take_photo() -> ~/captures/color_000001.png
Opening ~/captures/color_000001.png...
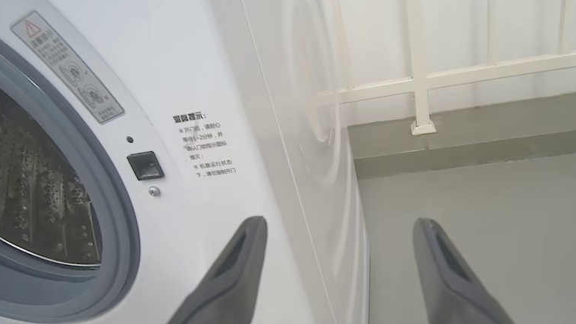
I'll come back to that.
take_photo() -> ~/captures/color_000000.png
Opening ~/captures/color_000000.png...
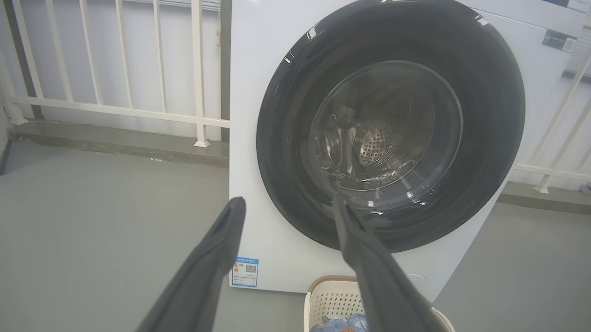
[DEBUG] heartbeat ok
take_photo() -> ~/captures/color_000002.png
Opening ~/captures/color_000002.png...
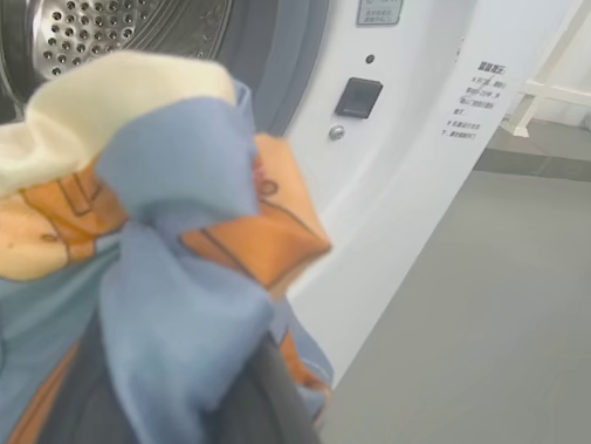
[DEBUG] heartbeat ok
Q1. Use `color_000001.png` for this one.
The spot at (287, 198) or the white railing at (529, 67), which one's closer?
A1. the spot at (287, 198)

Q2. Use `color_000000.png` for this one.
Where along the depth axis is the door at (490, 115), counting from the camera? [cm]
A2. 37.0 cm

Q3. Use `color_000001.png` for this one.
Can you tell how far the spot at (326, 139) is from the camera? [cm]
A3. 44.4 cm

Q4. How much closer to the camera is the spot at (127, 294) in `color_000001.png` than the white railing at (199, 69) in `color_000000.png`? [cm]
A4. 66.9 cm

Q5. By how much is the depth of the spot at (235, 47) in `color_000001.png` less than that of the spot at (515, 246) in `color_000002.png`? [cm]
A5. 99.8 cm

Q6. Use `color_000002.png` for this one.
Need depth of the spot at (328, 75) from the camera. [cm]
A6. 28.4 cm

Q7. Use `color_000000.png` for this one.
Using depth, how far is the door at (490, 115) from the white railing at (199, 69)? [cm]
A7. 107.1 cm

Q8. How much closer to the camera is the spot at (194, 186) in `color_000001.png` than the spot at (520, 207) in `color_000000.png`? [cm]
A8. 92.8 cm

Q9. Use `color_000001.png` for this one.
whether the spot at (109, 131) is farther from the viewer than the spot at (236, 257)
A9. yes

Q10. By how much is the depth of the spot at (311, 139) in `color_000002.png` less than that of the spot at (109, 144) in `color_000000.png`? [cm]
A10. 81.9 cm

